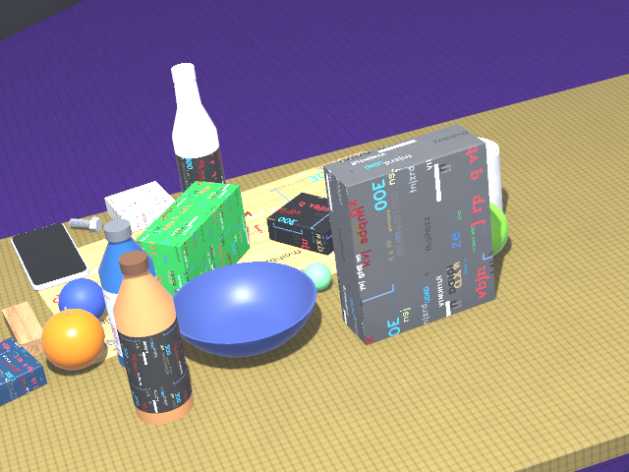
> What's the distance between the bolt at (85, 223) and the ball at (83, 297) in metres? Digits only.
0.26
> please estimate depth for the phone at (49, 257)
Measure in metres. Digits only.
1.80
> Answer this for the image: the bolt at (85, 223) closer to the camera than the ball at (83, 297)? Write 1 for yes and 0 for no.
0
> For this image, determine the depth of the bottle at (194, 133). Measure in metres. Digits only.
1.75
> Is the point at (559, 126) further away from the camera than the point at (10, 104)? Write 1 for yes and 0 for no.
0
